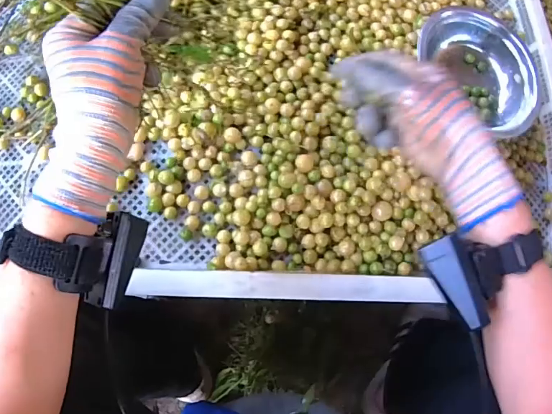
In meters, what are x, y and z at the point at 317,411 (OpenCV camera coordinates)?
(0.060, 0.270, 0.543)

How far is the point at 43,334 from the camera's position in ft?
0.743

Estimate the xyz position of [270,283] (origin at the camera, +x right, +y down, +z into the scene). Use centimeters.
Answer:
(-0.5, 7.2, 41.5)

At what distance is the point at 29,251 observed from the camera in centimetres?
22.4

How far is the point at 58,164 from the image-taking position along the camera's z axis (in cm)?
23.1

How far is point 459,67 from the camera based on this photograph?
1.579ft

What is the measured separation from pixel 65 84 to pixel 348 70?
0.731 feet

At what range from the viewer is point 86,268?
0.798 feet

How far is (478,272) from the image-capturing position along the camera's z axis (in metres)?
0.281

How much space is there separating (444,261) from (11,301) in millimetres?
277

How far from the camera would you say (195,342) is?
650 mm

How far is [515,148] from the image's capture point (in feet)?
1.660

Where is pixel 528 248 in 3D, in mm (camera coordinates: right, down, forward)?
(184, 23, 284)

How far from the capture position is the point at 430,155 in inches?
12.55
